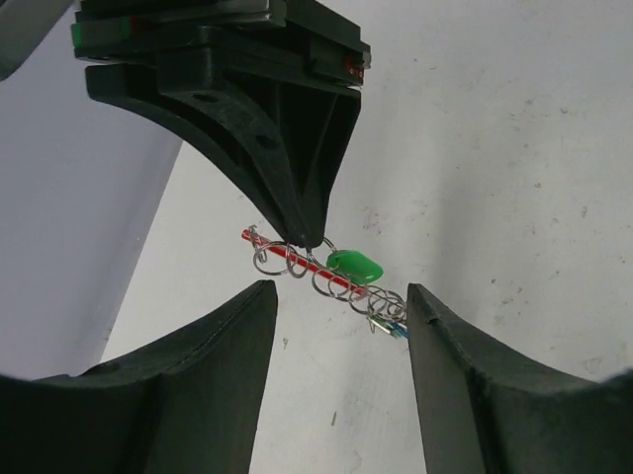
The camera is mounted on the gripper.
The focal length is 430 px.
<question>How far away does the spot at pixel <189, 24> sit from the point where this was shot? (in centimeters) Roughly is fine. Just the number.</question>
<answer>12</answer>
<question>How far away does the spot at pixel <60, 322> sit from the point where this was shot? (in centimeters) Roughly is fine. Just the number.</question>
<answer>59</answer>
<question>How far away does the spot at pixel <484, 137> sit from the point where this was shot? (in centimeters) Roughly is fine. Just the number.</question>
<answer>40</answer>
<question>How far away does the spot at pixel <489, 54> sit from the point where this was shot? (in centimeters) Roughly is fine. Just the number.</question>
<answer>44</answer>
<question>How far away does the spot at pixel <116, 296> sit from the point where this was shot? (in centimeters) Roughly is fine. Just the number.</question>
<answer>63</answer>
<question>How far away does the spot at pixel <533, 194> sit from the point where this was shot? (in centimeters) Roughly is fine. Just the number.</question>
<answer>36</answer>
